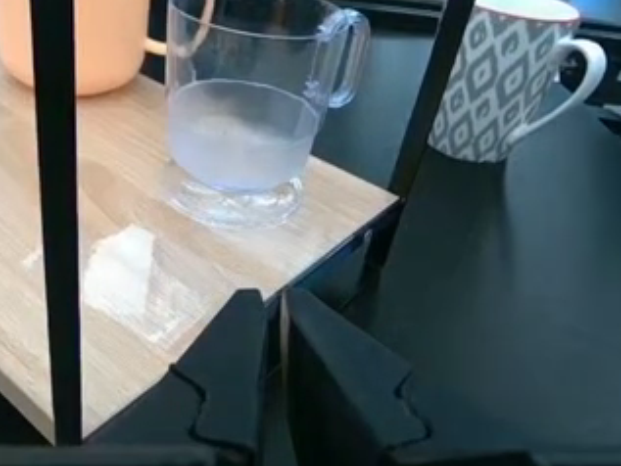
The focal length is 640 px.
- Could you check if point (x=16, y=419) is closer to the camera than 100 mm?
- no
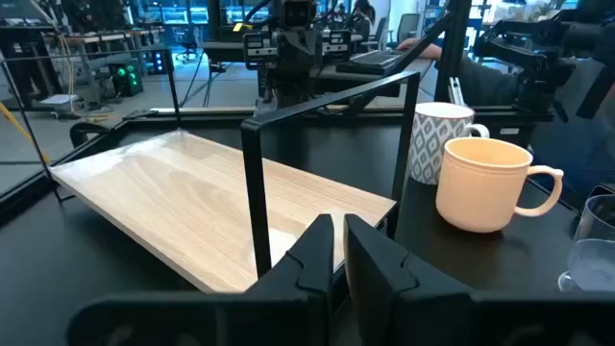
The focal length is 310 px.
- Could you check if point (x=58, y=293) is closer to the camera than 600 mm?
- yes
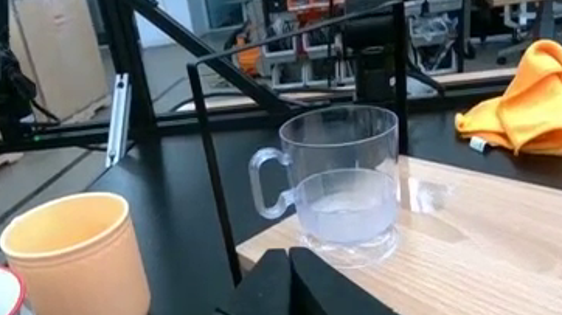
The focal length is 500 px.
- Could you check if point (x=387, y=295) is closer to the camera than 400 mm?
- yes
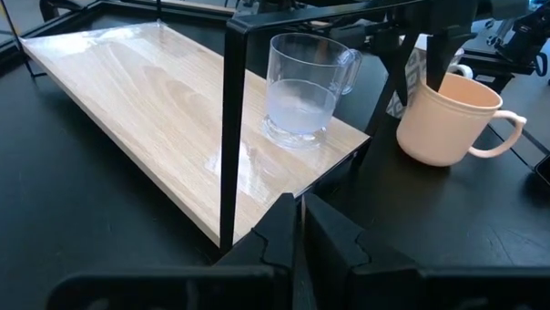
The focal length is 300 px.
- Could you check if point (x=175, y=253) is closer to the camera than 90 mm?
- no
